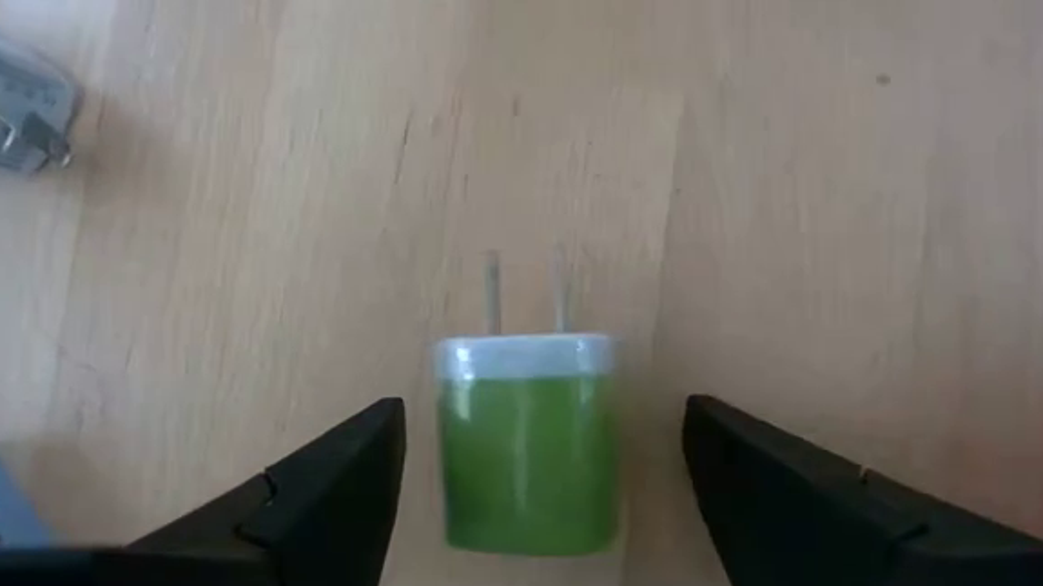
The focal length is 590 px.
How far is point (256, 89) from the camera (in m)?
0.138
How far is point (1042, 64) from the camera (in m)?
0.106
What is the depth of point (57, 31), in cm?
15.1
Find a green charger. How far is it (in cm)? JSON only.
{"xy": [530, 441], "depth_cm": 9.4}
